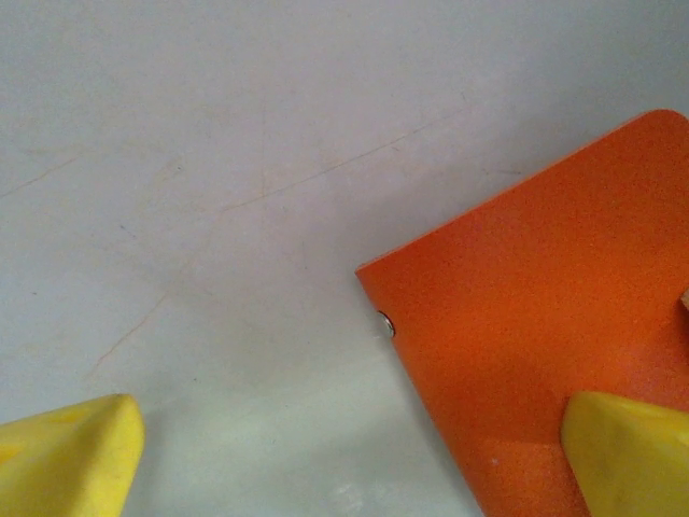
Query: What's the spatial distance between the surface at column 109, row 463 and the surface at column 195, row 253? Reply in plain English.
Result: A string stretched from the surface at column 109, row 463 to the surface at column 195, row 253 would measure 4.8 cm.
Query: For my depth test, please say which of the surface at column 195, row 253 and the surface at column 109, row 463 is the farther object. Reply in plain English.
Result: Comparing the surface at column 109, row 463 and the surface at column 195, row 253, the more distant object is the surface at column 195, row 253.
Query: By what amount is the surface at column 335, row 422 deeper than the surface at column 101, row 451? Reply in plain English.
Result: Relative to the camera, the surface at column 335, row 422 is deeper than the surface at column 101, row 451 by 2.3 cm.
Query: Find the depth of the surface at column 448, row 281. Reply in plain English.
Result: From the viewpoint of this photo, the surface at column 448, row 281 is 9.2 cm away.
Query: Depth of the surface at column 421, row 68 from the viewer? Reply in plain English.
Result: In this image, the depth of the surface at column 421, row 68 is roughly 10.1 cm.
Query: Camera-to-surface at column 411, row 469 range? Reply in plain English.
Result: The range from the camera to the surface at column 411, row 469 is 10.4 cm.
